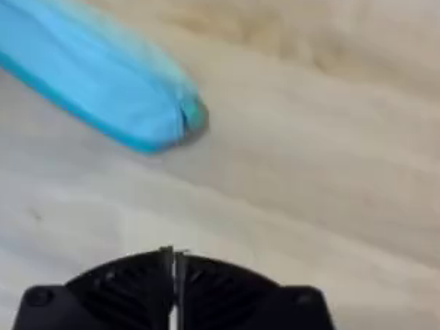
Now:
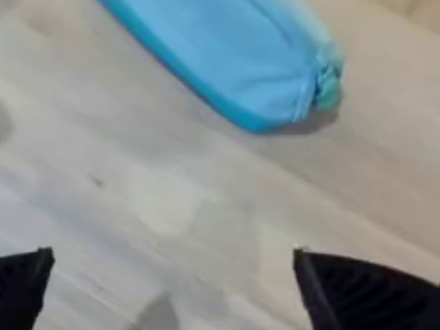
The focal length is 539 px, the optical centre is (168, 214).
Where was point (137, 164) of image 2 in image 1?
[64, 195]
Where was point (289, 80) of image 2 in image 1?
[162, 113]
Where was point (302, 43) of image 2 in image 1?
[164, 87]
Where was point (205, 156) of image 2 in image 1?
[115, 178]
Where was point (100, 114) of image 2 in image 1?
[27, 161]
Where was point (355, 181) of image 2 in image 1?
[230, 175]
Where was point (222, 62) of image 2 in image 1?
[112, 108]
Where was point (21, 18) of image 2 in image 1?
out of view
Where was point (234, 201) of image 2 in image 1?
[145, 208]
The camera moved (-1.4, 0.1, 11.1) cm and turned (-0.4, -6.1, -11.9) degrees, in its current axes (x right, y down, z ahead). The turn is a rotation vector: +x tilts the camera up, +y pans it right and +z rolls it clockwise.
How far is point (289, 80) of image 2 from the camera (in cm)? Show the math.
Same point in image 1: (162, 113)
Lens distortion: small
Without the rotation = (162, 113) rotated by (0.4, 6.1, 11.9) degrees = (241, 115)
Disparity in x = 241 - 289 = -48 px
Pixels from centre = 241 - 168 = 73 px
Depth = (focal length * move right - pixels from centre * move ahead) / disparity = (539 * (-1.4) - 73 * 11.1) / (-48) = (-754.6 - 810.3) / (-48) = -1564.9 / (-48) = 32.6 cm
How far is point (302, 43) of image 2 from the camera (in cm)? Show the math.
Same point in image 1: (164, 87)
Lens distortion: small
Without the rotation = (164, 87) rotated by (0.4, 6.1, 11.9) degrees = (248, 90)
Disparity in x = 248 - 302 = -54 px
Pixels from centre = 248 - 168 = 80 px
Depth = (focal length * move right - pixels from centre * move ahead) / disparity = (539 * (-1.4) - 80 * 11.1) / (-54) = (-754.6 - 888) / (-54) = -1642.6 / (-54) = 30.4 cm
